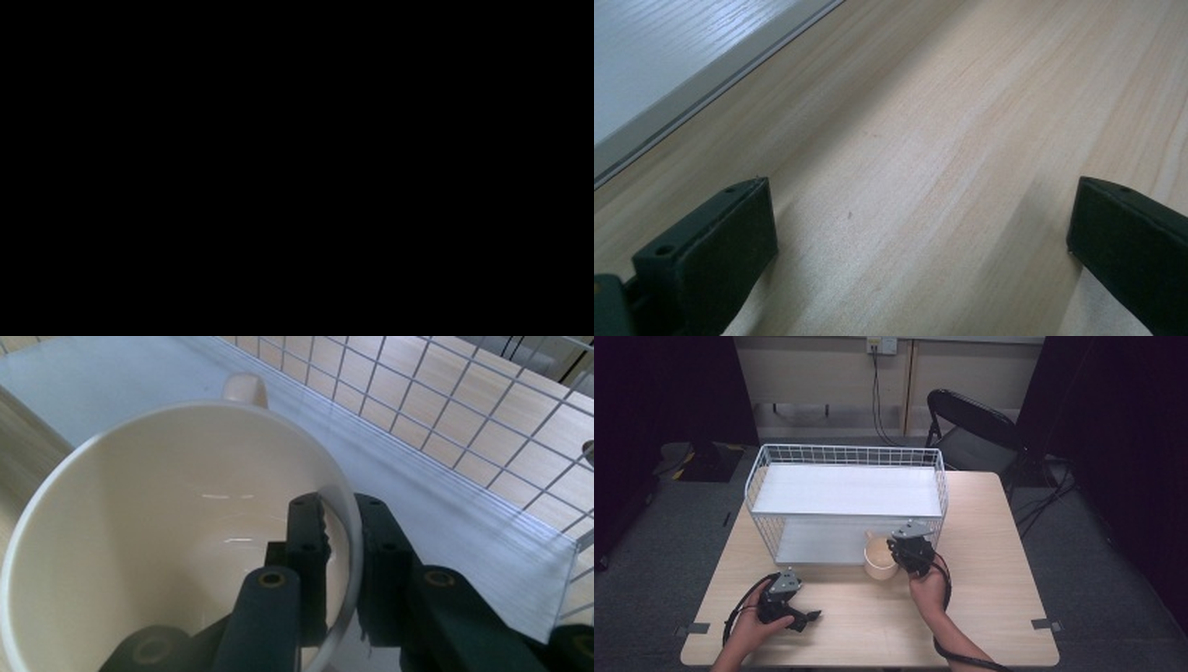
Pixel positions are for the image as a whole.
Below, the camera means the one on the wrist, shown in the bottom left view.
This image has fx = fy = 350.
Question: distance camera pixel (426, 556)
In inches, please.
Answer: 7.6in

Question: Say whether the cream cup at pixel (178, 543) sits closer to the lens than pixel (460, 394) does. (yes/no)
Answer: yes

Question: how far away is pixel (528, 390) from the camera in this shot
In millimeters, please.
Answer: 335mm

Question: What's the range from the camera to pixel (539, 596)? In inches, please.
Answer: 7.4in

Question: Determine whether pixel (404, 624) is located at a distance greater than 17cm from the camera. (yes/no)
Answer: no

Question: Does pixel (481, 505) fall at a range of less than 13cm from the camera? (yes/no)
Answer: no

